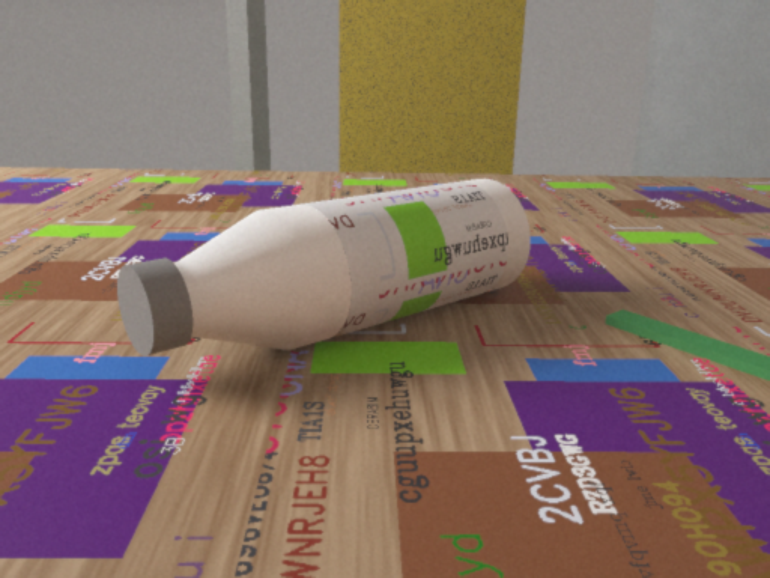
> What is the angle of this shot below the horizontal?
Approximately 19 degrees.
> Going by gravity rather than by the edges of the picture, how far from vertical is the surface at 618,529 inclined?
Approximately 90 degrees.
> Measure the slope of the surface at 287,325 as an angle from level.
Approximately 68 degrees.
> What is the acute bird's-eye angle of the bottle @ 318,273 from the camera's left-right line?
Approximately 40 degrees.
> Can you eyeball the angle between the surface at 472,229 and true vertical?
Approximately 28 degrees.
